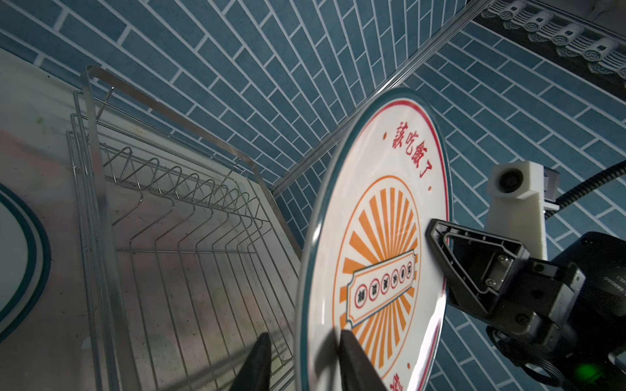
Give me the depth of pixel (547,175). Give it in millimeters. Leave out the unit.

196

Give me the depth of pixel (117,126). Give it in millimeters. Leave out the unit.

400

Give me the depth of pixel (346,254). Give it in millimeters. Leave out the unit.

93

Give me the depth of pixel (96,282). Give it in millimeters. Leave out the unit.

237

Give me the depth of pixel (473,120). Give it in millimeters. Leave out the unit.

635

